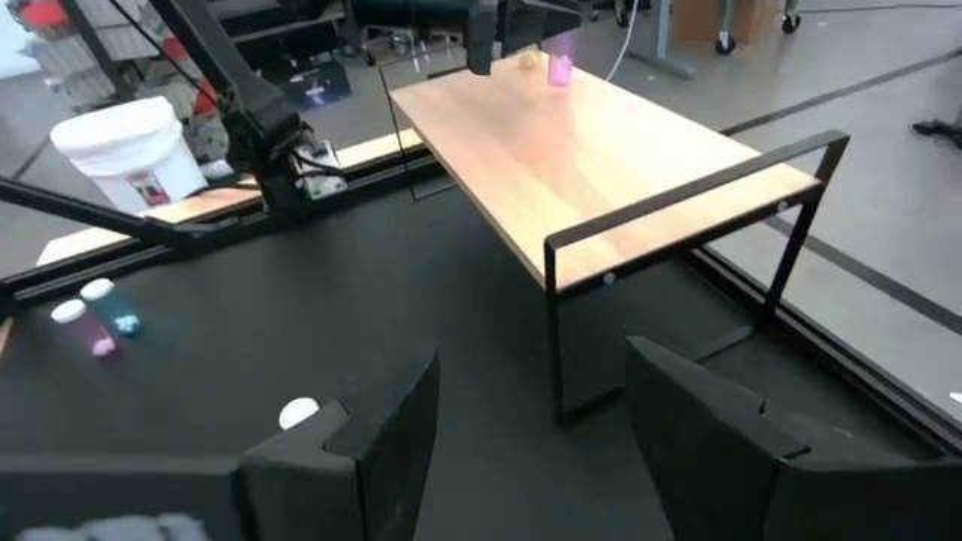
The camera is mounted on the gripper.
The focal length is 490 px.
What's the sideways correction so the jaws line up with the board at <603, 151>? A rough figure will do.
To be in line with the board at <603, 151>, the fingertips should slide 3 inches right.
Would the gripper still be short of the board at <603, 151> after advancing 30 inches in the direction it points? Answer yes or no.
no
Which way in the onboard image, up or down, gets the tool pointing at the board at <603, 151>?
In the camera picture, the jaws need to travel toward the board at <603, 151> by going up.
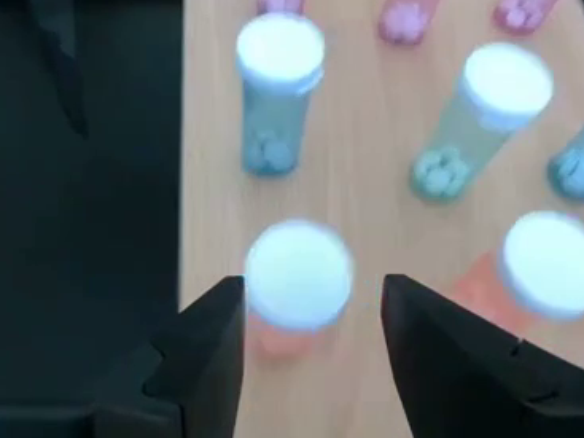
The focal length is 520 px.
Would the gripper still be short of the medicine bottles after advancing 4 inches in the direction it points? Answer yes or no.
no
Which way in the onboard image, up or down, gets the tool pointing at the medicine bottles?
In the camera picture, the jaws need to travel toward the medicine bottles by going up.
